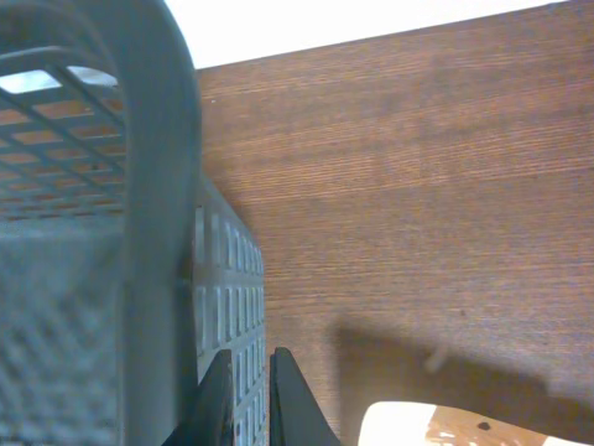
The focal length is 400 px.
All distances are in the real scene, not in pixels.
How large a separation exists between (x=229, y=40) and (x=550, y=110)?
284 mm

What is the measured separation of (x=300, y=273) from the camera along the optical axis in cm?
36.2

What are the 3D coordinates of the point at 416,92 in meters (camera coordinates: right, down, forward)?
(0.106, -0.117, 0.372)

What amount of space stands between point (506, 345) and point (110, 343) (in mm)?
331

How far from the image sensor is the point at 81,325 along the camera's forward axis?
1.148ft

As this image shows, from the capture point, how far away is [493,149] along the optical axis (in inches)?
13.95

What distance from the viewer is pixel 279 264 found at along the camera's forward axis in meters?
0.367

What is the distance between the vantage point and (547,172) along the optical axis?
0.345 metres

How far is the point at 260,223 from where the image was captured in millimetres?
375

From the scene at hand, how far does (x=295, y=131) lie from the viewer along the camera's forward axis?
384 mm

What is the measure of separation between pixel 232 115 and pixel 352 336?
23.7 cm

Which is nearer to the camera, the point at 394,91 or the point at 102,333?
the point at 102,333

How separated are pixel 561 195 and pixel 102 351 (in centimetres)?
41.0

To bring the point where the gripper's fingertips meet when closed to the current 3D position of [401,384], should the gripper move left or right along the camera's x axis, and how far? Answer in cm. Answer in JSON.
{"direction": "right", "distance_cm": 9.4}

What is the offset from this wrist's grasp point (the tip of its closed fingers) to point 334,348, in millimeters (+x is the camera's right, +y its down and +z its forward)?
(41, 73, 253)

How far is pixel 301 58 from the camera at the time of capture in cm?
39.5

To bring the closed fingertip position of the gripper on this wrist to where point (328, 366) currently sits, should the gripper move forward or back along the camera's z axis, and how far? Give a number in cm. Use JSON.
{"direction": "forward", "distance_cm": 25.2}

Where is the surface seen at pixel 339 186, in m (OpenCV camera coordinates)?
(0.037, -0.033, 0.369)

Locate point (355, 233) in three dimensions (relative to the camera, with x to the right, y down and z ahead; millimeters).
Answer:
(51, 9, 360)

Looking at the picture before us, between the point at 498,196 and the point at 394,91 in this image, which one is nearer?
the point at 498,196

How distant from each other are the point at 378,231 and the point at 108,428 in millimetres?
293

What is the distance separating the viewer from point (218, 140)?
39.5cm

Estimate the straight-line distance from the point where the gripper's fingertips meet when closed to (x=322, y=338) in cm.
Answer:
26.6

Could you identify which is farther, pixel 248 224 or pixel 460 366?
pixel 248 224
